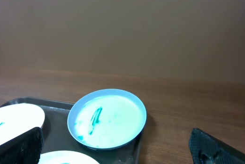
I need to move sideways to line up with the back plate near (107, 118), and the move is 24 millimeters left.
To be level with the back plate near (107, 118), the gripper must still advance 224 millimeters.
